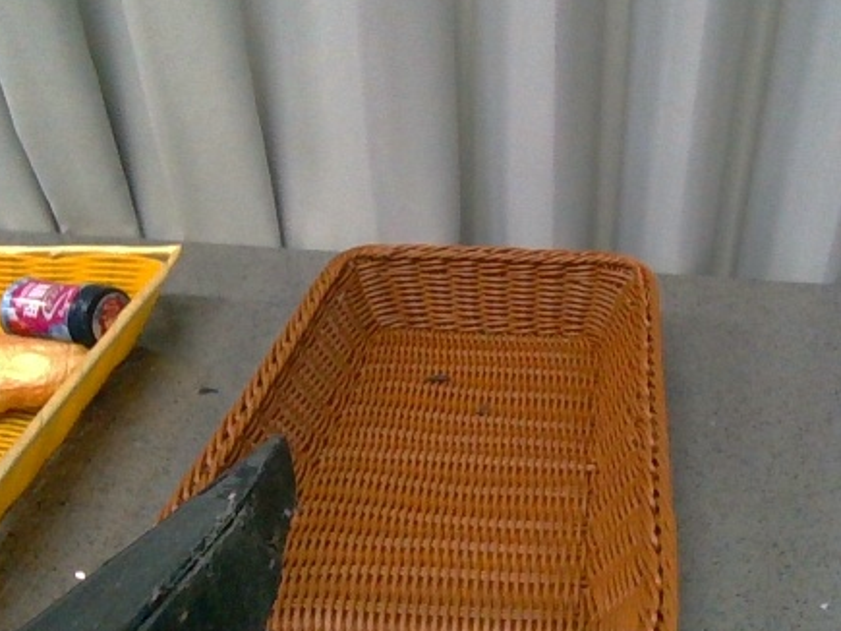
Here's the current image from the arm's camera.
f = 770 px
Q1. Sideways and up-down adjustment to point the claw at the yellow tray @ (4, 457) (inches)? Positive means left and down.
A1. [11.7, 8.7]

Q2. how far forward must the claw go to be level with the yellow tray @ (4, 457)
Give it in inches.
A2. 9.2

